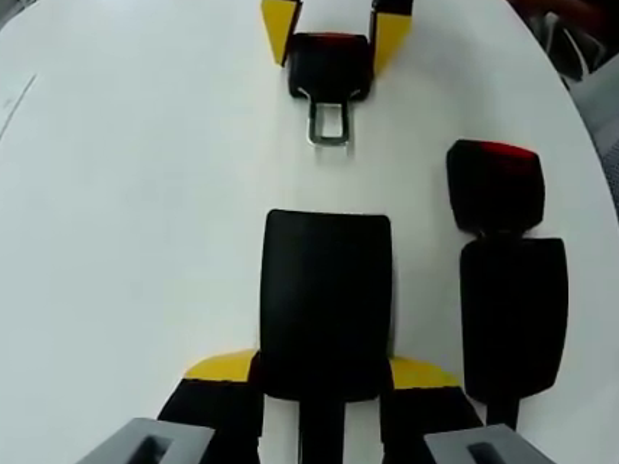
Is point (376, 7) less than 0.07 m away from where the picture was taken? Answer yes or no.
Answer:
no
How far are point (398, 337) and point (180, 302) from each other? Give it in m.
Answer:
~0.107 m
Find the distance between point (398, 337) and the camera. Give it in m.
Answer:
~0.134 m
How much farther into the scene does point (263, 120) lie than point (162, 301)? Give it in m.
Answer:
~0.031 m
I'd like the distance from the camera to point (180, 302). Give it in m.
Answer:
~0.140 m
